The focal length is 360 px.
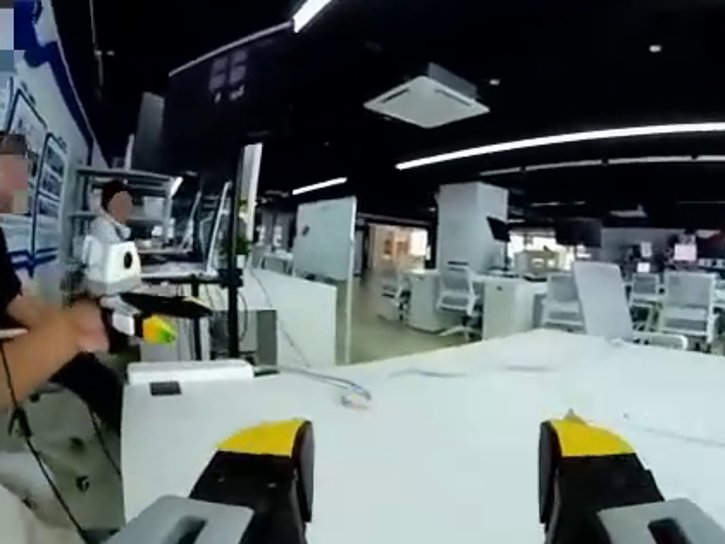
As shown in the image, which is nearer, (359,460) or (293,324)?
(359,460)

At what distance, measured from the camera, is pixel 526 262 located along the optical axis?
449.5 centimetres

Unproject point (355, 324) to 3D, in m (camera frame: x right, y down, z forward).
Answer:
(-0.097, 0.675, 4.660)

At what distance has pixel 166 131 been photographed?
112.4cm

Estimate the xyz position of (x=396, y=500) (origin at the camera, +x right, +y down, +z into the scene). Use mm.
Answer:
(23, 210, 285)

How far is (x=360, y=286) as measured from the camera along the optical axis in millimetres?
5143

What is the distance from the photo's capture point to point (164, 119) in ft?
3.680

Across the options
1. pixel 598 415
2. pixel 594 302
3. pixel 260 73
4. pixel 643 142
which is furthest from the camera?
pixel 643 142

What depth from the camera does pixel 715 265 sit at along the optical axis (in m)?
3.280

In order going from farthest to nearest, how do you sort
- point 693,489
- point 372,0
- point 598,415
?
point 372,0 → point 598,415 → point 693,489

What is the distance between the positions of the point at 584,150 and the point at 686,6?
3.143 m

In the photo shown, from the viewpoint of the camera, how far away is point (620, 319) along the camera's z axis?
4.281 ft

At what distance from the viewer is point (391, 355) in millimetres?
3433

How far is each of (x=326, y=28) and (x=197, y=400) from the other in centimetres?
296.9

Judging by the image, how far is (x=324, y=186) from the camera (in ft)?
16.620

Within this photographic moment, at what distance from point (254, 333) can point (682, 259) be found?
5393 millimetres

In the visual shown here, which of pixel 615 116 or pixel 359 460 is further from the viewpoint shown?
pixel 615 116

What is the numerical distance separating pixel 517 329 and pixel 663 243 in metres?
2.869

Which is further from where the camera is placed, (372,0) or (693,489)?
(372,0)

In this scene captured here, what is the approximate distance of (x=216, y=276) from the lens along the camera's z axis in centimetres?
98.1

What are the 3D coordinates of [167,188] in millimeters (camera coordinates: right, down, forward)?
(-2617, -1052, 4227)

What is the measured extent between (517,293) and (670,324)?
1.630m

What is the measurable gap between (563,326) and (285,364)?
2682mm
